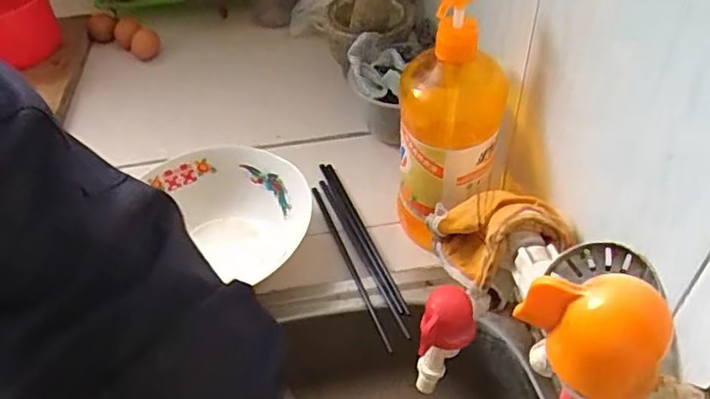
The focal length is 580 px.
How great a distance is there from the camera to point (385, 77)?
0.685 metres

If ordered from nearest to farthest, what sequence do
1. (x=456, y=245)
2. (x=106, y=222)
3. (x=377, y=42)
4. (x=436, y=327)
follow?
(x=106, y=222) → (x=436, y=327) → (x=456, y=245) → (x=377, y=42)

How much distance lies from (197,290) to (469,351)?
1.180ft

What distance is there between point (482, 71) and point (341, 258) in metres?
0.235

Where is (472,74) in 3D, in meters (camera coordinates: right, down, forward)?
(0.102, -0.108, 0.498)

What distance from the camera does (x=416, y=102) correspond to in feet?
1.693

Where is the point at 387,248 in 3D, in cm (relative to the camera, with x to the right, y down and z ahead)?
(3.4, 5.2, 61.8)

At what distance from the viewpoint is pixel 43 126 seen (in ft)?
0.885

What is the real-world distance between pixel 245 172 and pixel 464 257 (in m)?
0.276

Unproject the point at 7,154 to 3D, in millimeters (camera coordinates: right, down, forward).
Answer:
(-150, -19, 249)

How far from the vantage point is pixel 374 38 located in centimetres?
70.2

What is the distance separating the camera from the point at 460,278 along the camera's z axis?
1.552 feet

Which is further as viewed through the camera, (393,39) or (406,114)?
(393,39)

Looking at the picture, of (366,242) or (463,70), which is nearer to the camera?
(463,70)

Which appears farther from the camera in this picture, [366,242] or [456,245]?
[366,242]

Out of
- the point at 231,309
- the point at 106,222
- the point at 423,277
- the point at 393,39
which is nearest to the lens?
the point at 106,222

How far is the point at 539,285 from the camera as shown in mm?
221

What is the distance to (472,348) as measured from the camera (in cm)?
59.1

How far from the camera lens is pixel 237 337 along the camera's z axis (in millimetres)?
321

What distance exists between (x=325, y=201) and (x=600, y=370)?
47.2cm

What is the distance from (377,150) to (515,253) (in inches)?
11.95

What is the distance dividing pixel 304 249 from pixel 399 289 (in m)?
0.113

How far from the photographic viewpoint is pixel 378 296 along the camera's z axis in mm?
563
